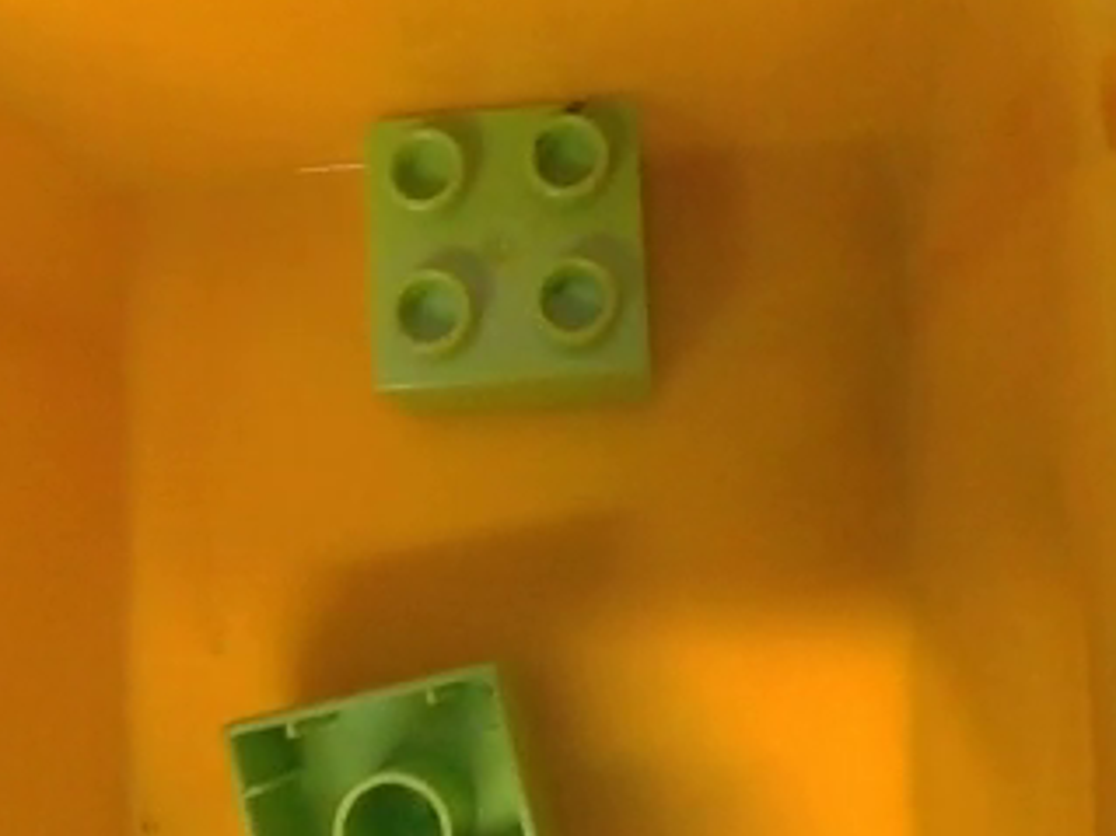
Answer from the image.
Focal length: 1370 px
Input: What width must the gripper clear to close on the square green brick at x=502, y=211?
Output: 3.1 cm.
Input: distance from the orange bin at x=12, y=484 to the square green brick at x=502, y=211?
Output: 6.2 cm.
